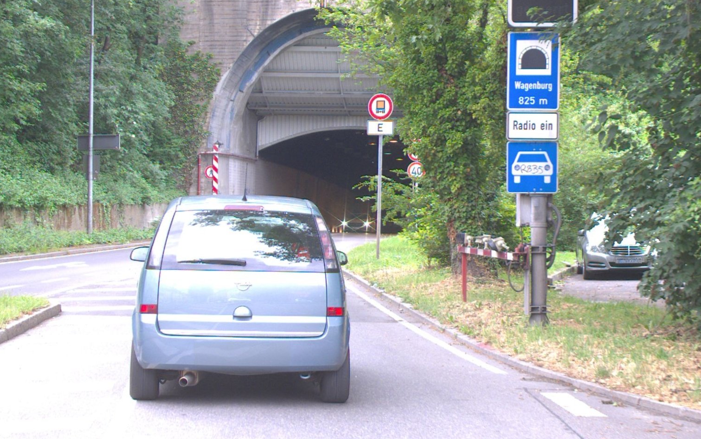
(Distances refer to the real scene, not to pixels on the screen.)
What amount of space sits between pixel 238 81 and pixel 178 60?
36.7ft

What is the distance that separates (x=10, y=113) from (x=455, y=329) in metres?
32.6

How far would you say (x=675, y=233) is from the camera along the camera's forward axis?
14.2m

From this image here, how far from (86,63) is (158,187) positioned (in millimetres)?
9354

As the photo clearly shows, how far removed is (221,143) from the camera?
240ft

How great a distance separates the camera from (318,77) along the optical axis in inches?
3057

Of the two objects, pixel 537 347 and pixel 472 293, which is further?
pixel 472 293

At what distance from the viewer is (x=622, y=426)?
11.7 metres

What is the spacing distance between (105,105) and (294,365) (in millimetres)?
42208

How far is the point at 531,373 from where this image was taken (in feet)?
49.9

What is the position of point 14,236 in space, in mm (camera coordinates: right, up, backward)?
(-8442, -425, -40030)

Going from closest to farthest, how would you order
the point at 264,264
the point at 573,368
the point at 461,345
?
the point at 264,264 → the point at 573,368 → the point at 461,345

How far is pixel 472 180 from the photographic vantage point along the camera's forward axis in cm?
2498

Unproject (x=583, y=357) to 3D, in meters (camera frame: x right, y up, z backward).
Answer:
(2.19, -1.29, -14.93)

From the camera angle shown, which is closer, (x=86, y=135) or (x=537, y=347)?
(x=537, y=347)

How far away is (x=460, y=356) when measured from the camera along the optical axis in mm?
16823

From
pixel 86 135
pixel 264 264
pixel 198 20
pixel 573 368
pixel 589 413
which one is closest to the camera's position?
pixel 264 264

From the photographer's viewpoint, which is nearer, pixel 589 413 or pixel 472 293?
pixel 589 413

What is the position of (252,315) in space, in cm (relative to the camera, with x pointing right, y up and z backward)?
(-69, -67, -1122)

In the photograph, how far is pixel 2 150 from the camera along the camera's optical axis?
48.0m

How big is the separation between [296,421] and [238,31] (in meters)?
62.6

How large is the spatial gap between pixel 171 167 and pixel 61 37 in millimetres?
19066

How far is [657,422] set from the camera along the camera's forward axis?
475 inches
